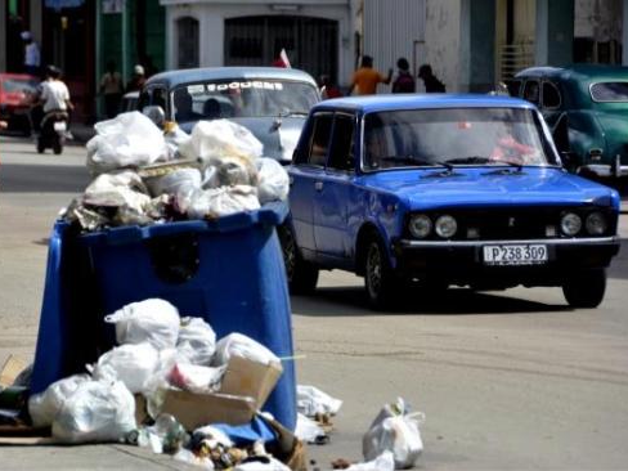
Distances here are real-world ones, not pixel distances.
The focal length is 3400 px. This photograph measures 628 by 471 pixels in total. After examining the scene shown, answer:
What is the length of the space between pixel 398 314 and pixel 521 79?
74.2 ft

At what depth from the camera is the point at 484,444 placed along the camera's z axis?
1590cm

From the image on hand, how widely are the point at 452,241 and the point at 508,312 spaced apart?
1197mm

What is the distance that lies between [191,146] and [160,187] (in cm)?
46

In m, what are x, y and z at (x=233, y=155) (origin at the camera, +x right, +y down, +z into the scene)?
(-0.40, -0.40, 16.86)

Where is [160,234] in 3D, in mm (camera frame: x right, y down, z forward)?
(-728, -3, 16102)

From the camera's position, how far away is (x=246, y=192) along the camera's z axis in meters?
16.3

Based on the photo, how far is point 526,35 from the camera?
2853 inches

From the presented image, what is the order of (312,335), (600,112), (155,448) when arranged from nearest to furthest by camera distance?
(155,448) < (312,335) < (600,112)

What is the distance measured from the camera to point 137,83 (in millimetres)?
75630

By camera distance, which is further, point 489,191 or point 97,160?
point 489,191

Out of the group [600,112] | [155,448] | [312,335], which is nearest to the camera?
[155,448]

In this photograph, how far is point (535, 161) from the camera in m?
26.6

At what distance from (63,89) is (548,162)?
4538 centimetres

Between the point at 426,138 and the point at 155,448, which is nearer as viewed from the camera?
the point at 155,448

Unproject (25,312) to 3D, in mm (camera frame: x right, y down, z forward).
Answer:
(-2130, 565, 25078)

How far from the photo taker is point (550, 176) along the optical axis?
85.7 feet

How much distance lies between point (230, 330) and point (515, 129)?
36.3 ft

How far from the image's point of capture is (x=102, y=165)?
55.4 feet

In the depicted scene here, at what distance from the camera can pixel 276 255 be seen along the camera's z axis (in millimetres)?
16025

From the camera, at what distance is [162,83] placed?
3789cm

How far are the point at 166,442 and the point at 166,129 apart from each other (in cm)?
338

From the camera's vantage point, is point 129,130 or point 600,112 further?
point 600,112
